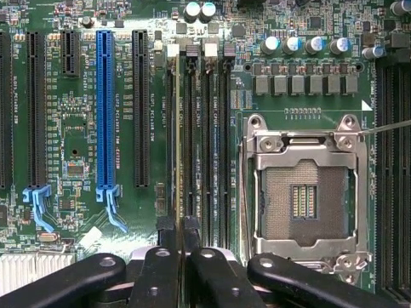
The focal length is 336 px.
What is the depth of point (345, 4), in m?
0.198
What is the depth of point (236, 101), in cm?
19.8
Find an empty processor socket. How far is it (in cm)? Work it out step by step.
Position in the image: (306, 193)
Edges: (254, 197), (367, 196)
Size in the image = sqrt((367 - 254)**2 + (197 - 196)**2) = 113 px
Actual size ~ 6.8 cm
Depth = focal length * actual size / size in the image = 336 * 6.8 / 113 = 20.2 cm
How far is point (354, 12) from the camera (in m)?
0.198
